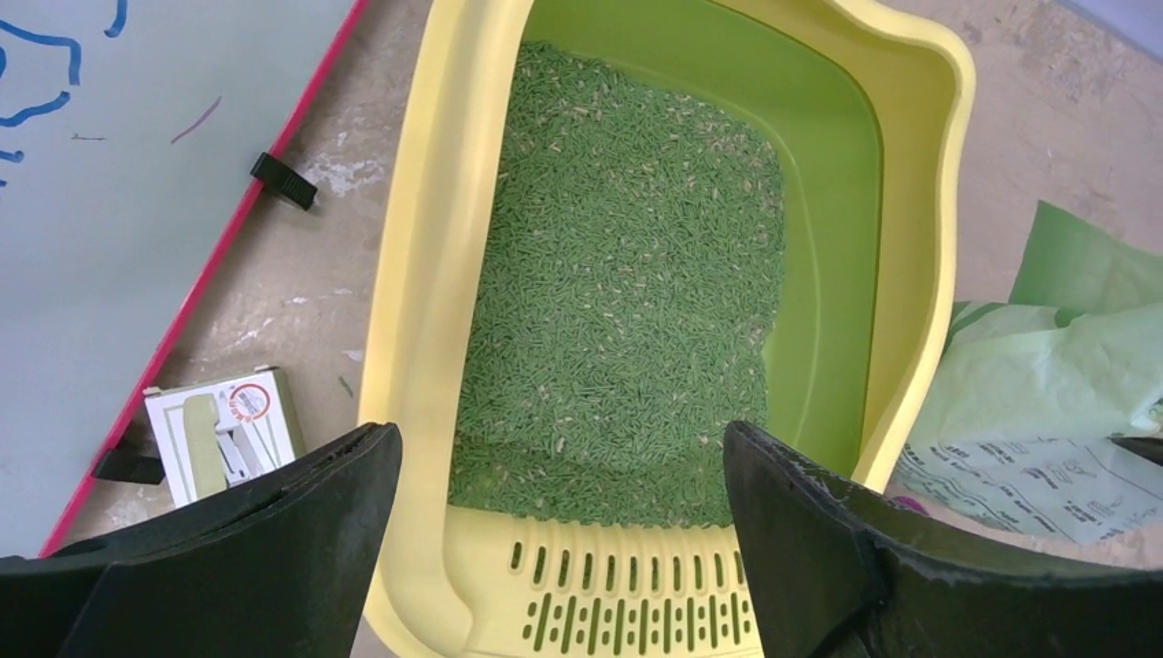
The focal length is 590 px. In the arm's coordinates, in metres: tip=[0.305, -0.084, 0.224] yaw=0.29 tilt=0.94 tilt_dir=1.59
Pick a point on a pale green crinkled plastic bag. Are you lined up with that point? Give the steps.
Pale green crinkled plastic bag: pixel (1048, 383)
Where the gripper would land if lowered straight down: (452, 398)
Offset right in the image ≈ 0.260 m
Offset up in the image ≈ 0.012 m
Image right, in the arm's axes = (cos(yaw), sin(yaw)) = (cos(0.29), sin(0.29)) = (0.958, 0.286)
Image up, in the arm's axes = (-sin(yaw), cos(yaw)) = (-0.286, 0.958)
Move = offset right * image right + offset up * image up = 0.260 * (0.958, 0.286) + 0.012 * (-0.286, 0.958) = (0.246, 0.086) m
New position = tip + move = (0.305, -0.084) + (0.246, 0.086) = (0.551, 0.002) m
Length of the move = sqrt(0.246^2 + 0.086^2) = 0.261 m
Lined up (within 0.02 m)? 0.261 >= 0.02, so no
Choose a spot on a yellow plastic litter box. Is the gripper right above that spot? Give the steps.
Yellow plastic litter box: pixel (841, 74)
Where the gripper would land if lowered straight down: (452, 398)
Offset right in the image ≈ 0.209 m
Offset up in the image ≈ 0.191 m
Image right, in the arm's axes = (cos(yaw), sin(yaw)) = (cos(0.29), sin(0.29)) = (0.958, 0.286)
Image up, in the arm's axes = (-sin(yaw), cos(yaw)) = (-0.286, 0.958)
Move = offset right * image right + offset up * image up = 0.209 * (0.958, 0.286) + 0.191 * (-0.286, 0.958) = (0.146, 0.243) m
New position = tip + move = (0.305, -0.084) + (0.146, 0.243) = (0.451, 0.159) m
Length of the move = sqrt(0.146^2 + 0.243^2) = 0.283 m
Lined up (within 0.02 m)? 0.283 >= 0.02, so no
